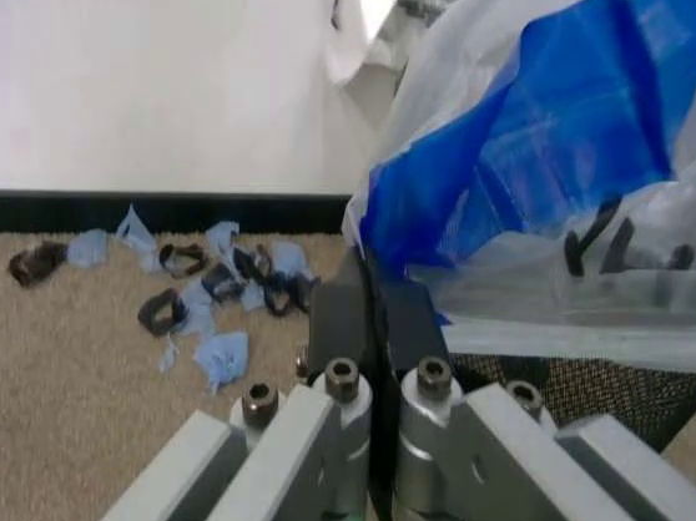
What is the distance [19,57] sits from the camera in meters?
0.426

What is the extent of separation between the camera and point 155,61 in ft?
1.498

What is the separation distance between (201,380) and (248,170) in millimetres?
226

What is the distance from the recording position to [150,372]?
402mm

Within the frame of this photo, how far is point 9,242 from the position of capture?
1.581 ft

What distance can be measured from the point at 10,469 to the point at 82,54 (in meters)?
0.334

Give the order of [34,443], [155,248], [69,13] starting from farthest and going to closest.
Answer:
[155,248], [69,13], [34,443]

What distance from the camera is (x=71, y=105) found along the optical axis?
45.7cm

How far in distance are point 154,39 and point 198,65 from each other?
5.2cm

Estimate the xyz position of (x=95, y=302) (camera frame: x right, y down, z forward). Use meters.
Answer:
(-0.294, 0.036, 0.445)

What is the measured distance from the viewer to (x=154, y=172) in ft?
1.671

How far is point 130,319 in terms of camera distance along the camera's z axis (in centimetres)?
43.8

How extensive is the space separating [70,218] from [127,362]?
8.06 inches

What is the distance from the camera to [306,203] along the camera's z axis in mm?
568

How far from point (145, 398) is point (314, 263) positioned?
0.249m

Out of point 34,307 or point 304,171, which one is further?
point 304,171

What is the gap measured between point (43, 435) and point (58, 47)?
1.037 ft

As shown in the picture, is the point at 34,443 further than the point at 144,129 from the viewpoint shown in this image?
No

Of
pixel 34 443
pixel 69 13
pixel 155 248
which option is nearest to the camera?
pixel 34 443

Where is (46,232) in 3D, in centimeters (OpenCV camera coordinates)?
(-39.7, -2.8, 50.0)

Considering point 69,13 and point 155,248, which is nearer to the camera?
point 69,13

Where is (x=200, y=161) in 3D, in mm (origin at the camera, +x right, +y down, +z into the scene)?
(-195, -98, 516)

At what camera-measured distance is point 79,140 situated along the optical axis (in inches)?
18.64
